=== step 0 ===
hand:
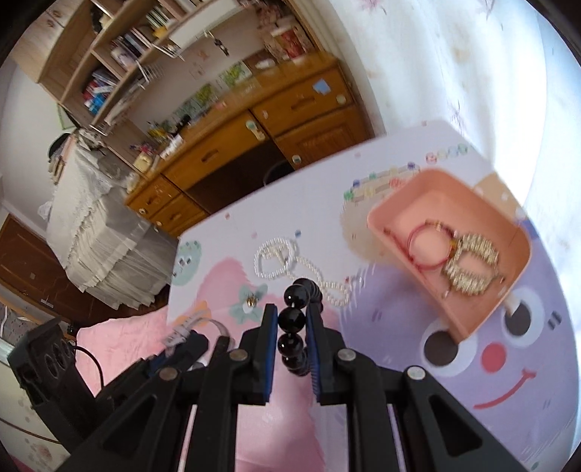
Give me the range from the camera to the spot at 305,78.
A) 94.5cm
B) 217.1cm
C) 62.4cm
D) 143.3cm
C
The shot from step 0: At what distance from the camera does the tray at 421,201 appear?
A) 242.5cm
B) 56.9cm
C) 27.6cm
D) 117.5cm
C
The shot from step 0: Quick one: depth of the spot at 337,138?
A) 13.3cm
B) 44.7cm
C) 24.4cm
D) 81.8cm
D
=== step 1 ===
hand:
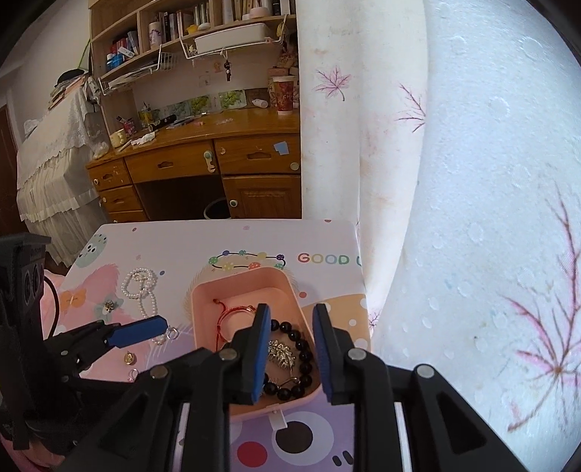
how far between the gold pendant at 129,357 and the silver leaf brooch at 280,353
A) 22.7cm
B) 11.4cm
A
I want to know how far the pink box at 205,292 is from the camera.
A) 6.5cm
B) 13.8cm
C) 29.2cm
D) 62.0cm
C
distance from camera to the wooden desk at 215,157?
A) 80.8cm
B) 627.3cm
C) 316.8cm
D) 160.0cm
A
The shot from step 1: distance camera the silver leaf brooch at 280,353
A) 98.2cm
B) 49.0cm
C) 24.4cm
C
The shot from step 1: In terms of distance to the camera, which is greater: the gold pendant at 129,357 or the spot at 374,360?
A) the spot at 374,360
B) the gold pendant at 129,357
B
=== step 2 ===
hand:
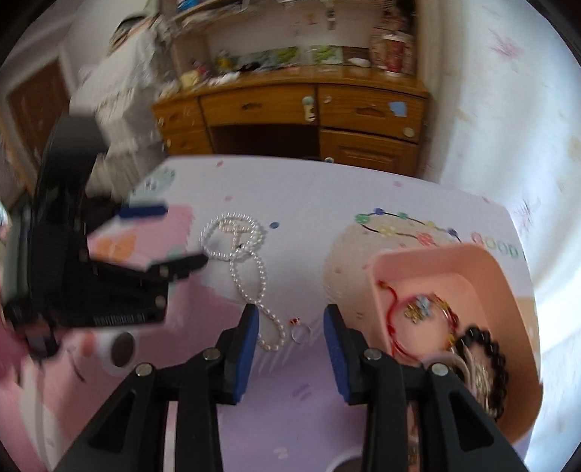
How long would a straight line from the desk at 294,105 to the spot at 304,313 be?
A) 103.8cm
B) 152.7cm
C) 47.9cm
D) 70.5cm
D
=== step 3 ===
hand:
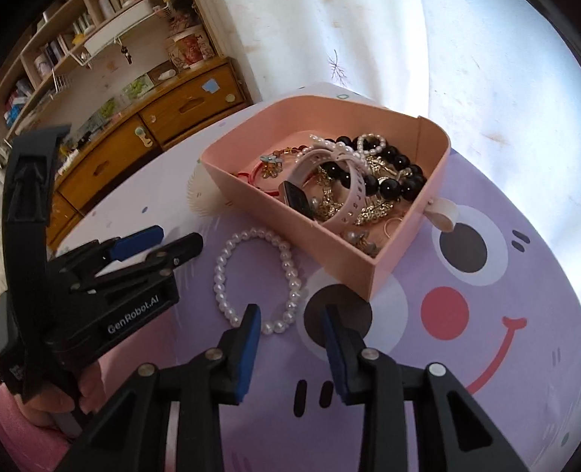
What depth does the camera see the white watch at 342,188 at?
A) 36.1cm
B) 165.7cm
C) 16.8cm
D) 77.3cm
C
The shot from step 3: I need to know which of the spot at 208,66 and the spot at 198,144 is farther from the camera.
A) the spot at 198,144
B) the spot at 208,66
B
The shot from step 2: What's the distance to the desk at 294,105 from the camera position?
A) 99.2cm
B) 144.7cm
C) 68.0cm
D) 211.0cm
C
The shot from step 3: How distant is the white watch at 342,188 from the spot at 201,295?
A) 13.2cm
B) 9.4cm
A
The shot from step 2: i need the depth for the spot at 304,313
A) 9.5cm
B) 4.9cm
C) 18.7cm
C
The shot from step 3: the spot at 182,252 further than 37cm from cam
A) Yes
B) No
B
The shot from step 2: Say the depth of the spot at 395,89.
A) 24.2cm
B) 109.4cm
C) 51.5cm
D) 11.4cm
C
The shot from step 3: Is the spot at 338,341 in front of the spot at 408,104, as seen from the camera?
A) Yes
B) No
A
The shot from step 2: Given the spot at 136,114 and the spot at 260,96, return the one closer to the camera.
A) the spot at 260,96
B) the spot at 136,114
A
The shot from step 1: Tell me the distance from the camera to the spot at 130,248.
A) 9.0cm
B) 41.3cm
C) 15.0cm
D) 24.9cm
B
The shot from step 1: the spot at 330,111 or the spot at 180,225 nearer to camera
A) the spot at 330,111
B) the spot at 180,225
A
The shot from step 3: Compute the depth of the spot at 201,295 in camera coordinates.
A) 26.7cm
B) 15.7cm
B
